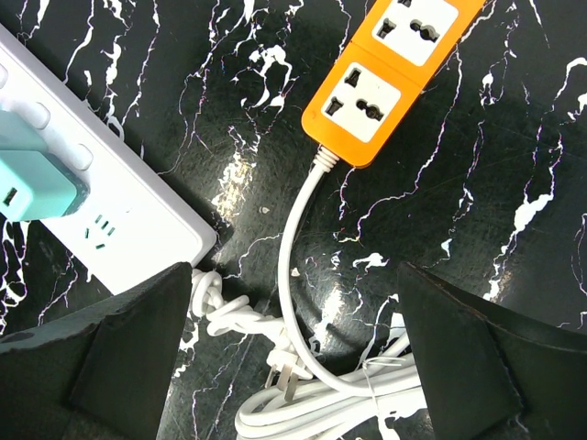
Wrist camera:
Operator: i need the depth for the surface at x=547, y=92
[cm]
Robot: Roughly 21.2 centimetres.
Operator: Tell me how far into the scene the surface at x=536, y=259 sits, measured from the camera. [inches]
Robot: Depth: 8.8 inches.
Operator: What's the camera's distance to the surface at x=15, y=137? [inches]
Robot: That's 8.8 inches.
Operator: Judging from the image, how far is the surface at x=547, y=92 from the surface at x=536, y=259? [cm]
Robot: Straight line: 10.2 centimetres.
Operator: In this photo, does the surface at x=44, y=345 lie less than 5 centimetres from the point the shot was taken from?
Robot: no
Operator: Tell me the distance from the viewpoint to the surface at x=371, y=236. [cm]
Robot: It's about 24.2 centimetres away.
